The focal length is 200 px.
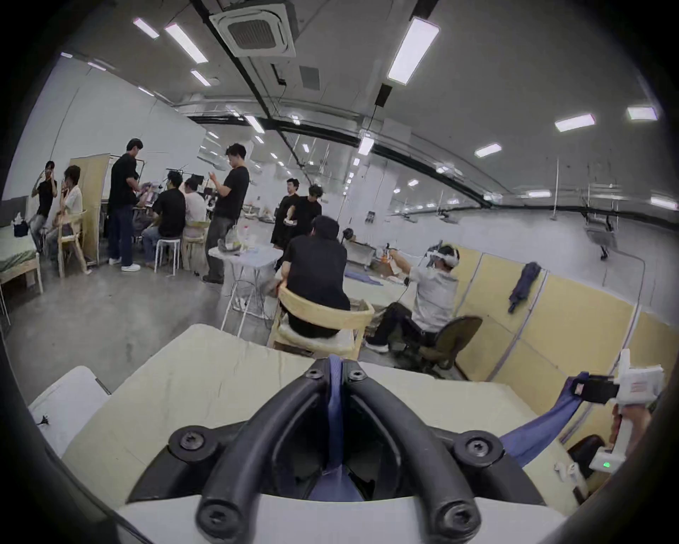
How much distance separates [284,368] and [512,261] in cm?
224.6

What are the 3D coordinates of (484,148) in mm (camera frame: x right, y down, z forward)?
(4588, -3938, 4489)

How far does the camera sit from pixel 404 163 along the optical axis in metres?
5.326

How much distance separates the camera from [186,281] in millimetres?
2006

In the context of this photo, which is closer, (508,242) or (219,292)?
(219,292)

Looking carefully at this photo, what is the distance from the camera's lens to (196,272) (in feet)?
7.526

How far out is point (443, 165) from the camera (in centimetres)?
562.3

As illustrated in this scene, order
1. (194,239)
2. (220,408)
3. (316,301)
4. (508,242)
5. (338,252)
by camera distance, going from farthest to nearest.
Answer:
(508,242) → (194,239) → (338,252) → (316,301) → (220,408)

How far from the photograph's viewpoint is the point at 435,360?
142.5 cm

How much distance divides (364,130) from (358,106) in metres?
0.933

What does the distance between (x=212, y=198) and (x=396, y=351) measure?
19.214ft

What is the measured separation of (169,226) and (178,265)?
0.614 meters

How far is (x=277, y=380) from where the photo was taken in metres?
0.670

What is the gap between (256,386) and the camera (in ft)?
1.985

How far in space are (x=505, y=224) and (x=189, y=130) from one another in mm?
10305

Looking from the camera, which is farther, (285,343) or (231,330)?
(231,330)

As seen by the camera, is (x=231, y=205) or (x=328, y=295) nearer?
(x=328, y=295)

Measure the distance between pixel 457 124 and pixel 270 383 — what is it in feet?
22.838

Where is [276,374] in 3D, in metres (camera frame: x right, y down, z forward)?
(-0.248, 0.397, 0.704)

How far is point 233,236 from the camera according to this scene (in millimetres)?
1326

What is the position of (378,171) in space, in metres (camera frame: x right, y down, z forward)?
(1.236, -3.255, 5.864)

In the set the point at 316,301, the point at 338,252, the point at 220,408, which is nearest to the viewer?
the point at 220,408

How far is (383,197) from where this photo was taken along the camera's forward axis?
6.041 meters
